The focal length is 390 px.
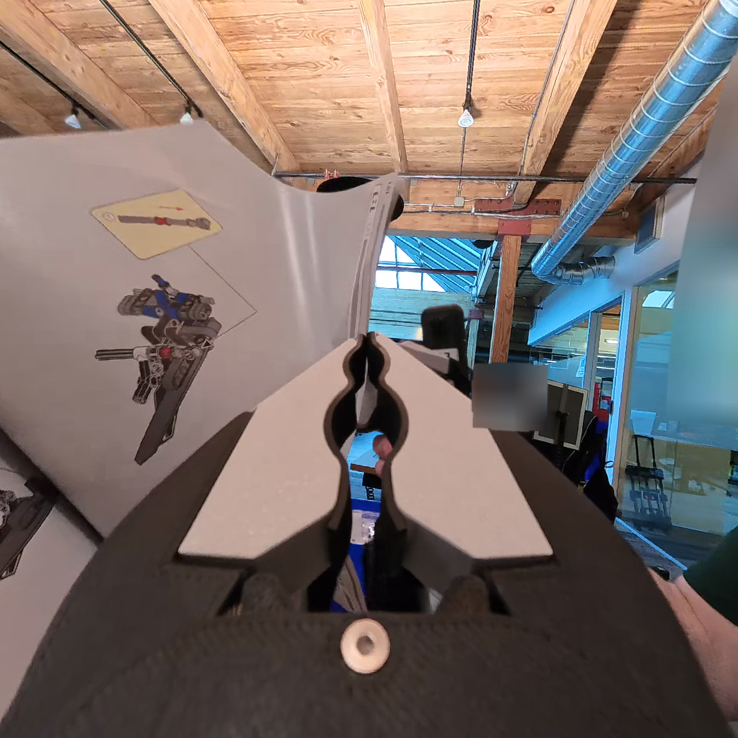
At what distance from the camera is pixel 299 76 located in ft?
10.469

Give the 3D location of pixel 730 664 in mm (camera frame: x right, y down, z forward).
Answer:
(299, 245, 318)

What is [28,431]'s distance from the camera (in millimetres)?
158

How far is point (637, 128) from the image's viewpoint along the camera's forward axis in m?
2.198

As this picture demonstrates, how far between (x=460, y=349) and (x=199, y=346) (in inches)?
11.00

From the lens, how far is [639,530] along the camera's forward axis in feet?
12.328

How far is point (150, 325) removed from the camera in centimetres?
18.0

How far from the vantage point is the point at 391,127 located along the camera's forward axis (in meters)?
3.226

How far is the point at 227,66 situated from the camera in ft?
9.889

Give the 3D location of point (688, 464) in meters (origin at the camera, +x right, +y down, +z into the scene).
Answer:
(3.199, 0.957, 3.885)

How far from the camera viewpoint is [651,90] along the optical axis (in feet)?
6.650

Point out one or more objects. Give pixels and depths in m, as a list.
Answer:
- booklet page (56,295): 0.162 m

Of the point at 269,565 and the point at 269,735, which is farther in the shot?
the point at 269,565

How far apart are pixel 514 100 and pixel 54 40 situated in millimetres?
3565

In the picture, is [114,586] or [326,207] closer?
[114,586]

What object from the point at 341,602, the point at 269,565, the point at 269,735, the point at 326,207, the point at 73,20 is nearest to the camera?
the point at 269,735

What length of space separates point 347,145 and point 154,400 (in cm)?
451.5

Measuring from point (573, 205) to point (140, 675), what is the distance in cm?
386.8
